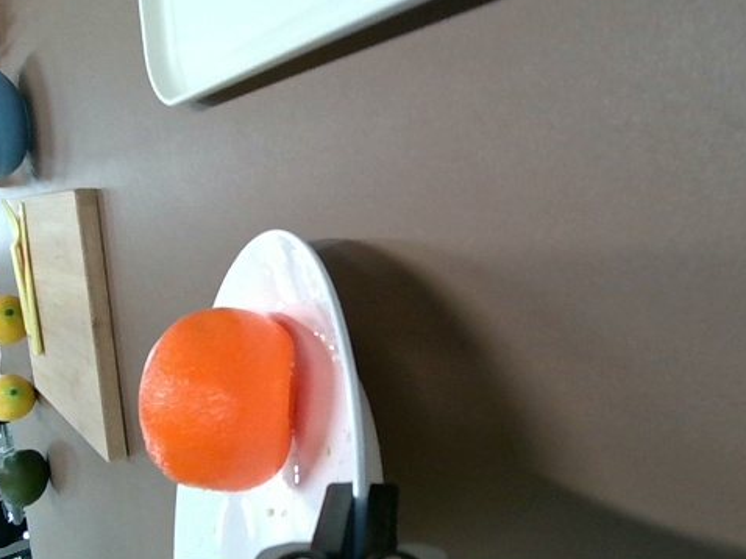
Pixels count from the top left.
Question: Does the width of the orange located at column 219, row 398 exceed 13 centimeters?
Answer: nope

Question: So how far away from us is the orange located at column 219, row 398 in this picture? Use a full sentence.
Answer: In camera coordinates, the orange located at column 219, row 398 has a depth of 20.9 centimeters.

